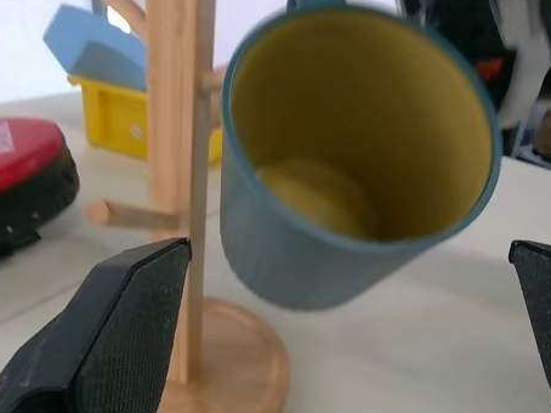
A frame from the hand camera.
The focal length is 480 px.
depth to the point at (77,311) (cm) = 6.9
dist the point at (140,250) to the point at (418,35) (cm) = 10.8
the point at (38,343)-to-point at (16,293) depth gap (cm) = 28.3
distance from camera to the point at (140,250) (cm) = 9.1
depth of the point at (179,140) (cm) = 20.8
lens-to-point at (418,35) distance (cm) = 14.7
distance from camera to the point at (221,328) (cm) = 30.9
